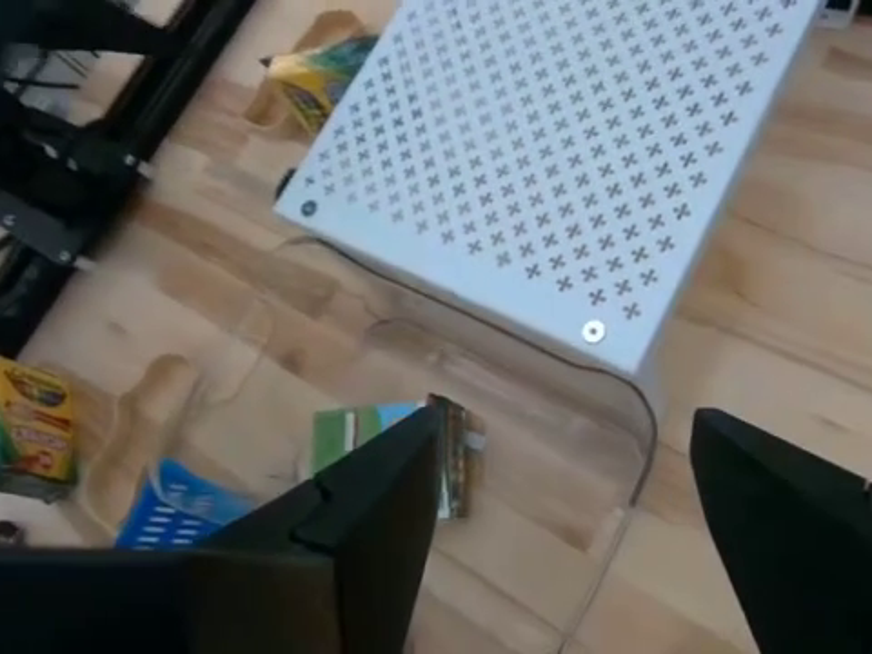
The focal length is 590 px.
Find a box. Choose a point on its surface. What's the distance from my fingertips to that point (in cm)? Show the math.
Where the fingertips would meet: at (569, 429), depth ≈ 10.9 cm
Box: at (13, 396), depth ≈ 46.0 cm
Forward = object depth − fingertip depth = 46.0 − 10.9 = 35.1 cm
Right of the fingertips ≈ -40.3 cm
Down from the fingertips ≈ 3.5 cm
Straight-line distance = √(forward² + right² + down²) = √(35.1² + (-40.3)² + 3.5²) = 53.6 cm
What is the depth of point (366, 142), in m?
0.32
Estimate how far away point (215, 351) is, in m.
0.49
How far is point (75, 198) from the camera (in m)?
0.55
